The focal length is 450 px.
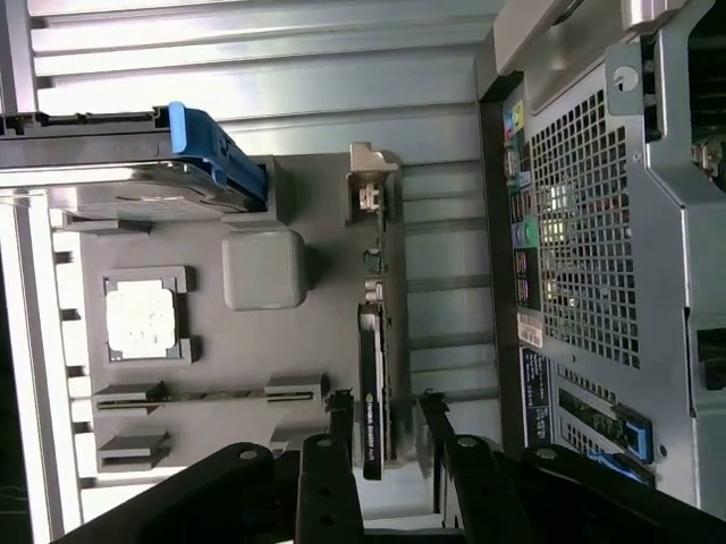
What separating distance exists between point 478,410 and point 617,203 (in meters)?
0.181

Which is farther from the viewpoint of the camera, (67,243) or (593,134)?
(67,243)

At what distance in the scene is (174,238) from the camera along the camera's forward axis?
0.300 m

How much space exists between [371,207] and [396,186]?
8.3cm

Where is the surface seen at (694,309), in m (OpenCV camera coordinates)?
(0.107, 0.010, 0.141)

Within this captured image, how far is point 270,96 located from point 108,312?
0.587 feet

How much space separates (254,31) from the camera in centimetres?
30.2

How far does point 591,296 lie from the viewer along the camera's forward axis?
0.203 meters

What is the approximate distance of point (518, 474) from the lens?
100 mm

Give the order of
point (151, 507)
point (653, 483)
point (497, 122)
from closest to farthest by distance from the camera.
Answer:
1. point (151, 507)
2. point (653, 483)
3. point (497, 122)

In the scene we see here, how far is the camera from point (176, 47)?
303 millimetres

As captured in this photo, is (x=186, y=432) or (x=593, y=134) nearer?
(x=593, y=134)

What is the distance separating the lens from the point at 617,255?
0.176 meters

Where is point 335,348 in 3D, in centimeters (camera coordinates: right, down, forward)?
(-1.8, 4.8, 30.3)

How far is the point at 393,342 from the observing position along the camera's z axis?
304 millimetres

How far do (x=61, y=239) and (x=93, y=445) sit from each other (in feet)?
0.477

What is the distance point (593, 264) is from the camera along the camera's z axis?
0.196m

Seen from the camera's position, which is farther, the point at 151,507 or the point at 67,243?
the point at 67,243

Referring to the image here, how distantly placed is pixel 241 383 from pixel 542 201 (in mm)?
222

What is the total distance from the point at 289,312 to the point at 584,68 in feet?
0.705

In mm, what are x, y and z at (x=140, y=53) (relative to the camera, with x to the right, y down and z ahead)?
(-152, -154, 303)

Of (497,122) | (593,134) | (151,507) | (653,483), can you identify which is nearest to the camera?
(151,507)

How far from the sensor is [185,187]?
0.176m
